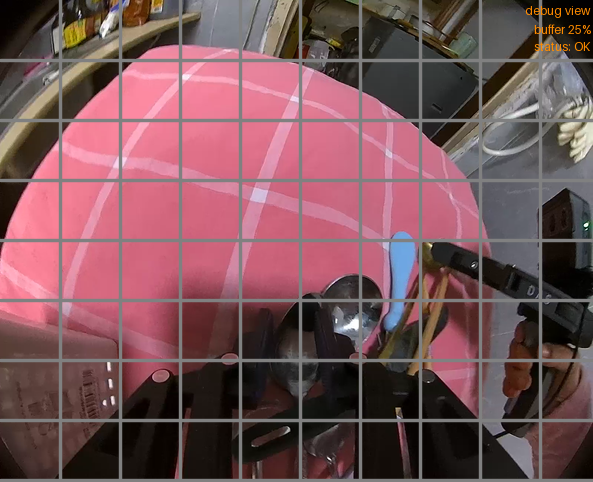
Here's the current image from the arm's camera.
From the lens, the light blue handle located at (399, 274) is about 15.4cm away.
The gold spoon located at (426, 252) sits 16.9cm from the camera.
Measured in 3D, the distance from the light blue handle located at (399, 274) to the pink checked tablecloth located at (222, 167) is 14.4cm.
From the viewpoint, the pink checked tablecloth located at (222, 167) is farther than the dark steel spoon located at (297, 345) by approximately 2.8cm.
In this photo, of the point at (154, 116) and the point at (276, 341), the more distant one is the point at (154, 116).
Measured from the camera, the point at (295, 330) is 10.9cm away.
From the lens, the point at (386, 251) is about 16.1cm away.
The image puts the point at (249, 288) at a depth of 12.3cm.
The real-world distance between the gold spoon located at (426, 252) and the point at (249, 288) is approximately 14.6cm.
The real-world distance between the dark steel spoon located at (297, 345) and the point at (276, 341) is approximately 1.0cm.
